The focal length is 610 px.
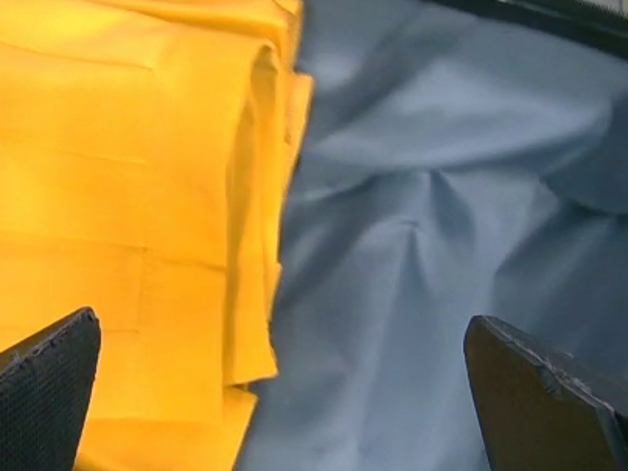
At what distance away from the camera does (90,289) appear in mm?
277

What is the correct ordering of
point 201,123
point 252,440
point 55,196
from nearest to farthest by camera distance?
point 201,123
point 55,196
point 252,440

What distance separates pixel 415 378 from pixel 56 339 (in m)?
0.235

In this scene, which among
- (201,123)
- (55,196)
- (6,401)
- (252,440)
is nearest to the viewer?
(6,401)

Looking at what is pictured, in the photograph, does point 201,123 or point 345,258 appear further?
point 345,258

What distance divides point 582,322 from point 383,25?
181 millimetres

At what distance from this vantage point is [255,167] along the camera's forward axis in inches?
11.36

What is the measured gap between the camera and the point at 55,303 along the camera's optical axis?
0.276m

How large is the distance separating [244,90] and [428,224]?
0.132 meters

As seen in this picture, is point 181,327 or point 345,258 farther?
point 345,258

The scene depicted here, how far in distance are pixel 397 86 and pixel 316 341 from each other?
0.445ft

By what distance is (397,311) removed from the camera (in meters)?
0.322

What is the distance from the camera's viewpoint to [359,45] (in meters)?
0.297

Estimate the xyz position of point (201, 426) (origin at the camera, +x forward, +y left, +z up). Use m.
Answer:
(0.285, 0.053, -0.090)

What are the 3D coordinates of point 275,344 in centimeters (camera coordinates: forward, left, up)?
(32.1, 2.0, -5.7)

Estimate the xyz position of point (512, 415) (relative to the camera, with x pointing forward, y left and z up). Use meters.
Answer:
(0.119, -0.039, -0.035)

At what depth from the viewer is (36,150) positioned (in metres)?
0.274

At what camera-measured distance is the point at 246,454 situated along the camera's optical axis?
12.20 inches

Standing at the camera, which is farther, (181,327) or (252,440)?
(252,440)

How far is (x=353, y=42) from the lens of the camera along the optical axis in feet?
0.973

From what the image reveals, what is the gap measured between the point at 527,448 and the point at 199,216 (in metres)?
0.191

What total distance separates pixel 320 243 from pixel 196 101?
0.368 ft

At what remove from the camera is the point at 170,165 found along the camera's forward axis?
0.853 ft
